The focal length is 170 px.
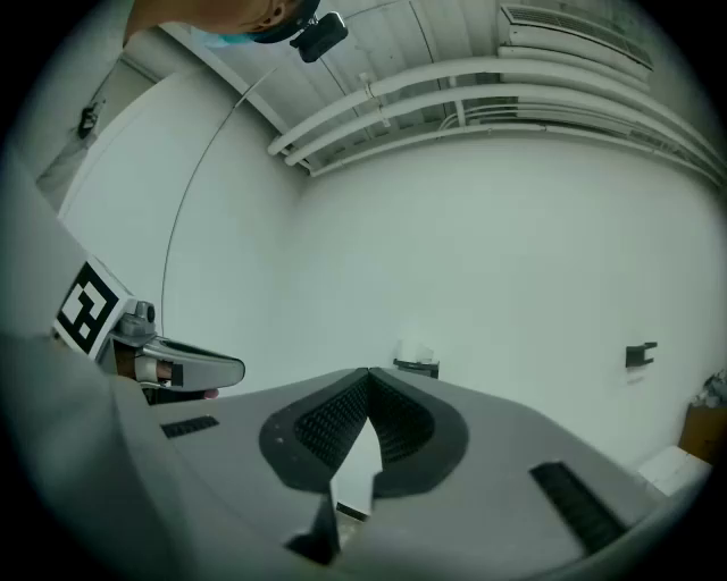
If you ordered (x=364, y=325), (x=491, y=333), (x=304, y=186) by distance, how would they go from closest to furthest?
(x=491, y=333) < (x=364, y=325) < (x=304, y=186)

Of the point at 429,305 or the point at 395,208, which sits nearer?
the point at 429,305

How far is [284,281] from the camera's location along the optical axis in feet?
4.176

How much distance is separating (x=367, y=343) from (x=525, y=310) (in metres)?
0.741

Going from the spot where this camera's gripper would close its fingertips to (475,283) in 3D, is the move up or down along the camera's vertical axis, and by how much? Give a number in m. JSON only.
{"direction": "up", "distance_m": 0.067}

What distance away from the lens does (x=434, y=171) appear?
0.966 m

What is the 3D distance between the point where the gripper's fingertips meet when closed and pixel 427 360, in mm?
696

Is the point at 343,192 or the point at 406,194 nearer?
the point at 406,194

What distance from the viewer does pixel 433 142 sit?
41.40 inches

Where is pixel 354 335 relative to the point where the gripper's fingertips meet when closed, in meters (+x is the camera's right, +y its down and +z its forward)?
(-0.050, 0.205, 0.772)

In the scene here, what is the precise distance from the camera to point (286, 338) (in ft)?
3.571

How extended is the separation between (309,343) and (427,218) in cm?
101.1

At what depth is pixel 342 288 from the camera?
1.002m

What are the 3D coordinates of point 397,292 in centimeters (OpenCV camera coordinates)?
(15.7, 3.0, 84.8)

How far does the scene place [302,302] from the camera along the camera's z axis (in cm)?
111.7

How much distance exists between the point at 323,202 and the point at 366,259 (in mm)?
770

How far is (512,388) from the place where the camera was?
49.6 cm

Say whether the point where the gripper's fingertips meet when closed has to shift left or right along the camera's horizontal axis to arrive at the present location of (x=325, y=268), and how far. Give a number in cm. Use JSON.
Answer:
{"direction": "left", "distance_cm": 26.0}

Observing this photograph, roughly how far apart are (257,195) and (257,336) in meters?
1.132

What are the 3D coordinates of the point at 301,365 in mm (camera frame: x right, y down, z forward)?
(-398, 495, 969)

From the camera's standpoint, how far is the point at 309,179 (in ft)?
5.324

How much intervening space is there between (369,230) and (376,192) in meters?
0.336

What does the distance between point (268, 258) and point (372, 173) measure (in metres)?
1.072

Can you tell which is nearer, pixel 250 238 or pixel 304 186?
pixel 250 238

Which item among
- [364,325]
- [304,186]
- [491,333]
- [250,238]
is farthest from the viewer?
[304,186]

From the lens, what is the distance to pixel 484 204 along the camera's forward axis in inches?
30.15

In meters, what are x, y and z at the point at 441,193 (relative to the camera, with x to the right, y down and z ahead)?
(0.449, -0.554, 0.899)
